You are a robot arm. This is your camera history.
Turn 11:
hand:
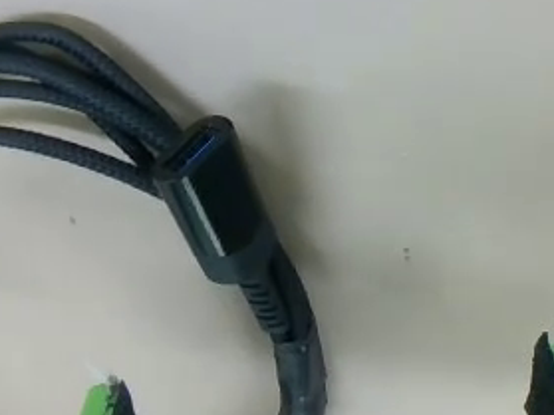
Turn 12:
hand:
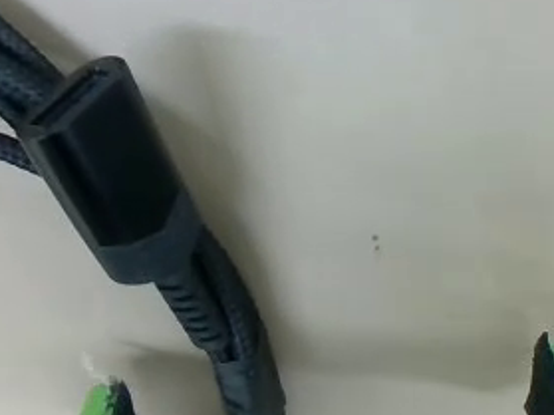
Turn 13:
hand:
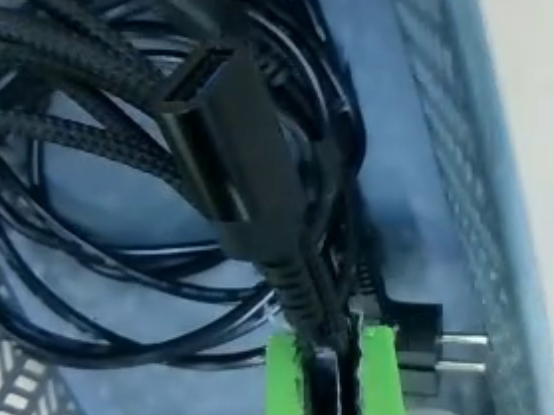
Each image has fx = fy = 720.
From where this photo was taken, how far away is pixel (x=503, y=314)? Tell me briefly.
Around 207 mm.
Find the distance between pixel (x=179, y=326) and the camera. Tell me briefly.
Looks like 331 mm.
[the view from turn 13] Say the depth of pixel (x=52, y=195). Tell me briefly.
Estimated at 305 mm.
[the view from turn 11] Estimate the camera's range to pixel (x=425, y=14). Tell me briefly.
Looks like 142 mm.
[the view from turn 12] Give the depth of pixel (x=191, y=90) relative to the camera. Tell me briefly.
Roughly 124 mm from the viewpoint.
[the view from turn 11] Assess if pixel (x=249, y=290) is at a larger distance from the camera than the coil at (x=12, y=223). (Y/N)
N.
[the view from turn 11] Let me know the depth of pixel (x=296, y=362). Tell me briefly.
176 mm.
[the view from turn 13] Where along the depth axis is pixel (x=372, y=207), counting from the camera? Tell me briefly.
Roughly 299 mm.
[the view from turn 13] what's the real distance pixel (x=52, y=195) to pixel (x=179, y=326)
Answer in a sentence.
That's roughly 84 mm.
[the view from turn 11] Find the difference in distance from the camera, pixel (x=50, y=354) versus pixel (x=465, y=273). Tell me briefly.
About 29 mm further away.
